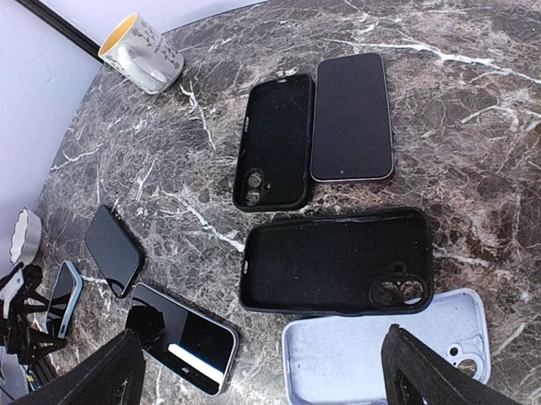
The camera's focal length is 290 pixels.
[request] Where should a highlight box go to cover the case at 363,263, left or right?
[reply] right
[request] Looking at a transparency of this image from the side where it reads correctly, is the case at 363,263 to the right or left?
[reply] right
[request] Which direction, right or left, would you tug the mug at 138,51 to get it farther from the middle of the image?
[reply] left
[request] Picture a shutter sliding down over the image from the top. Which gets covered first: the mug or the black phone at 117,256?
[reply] the mug
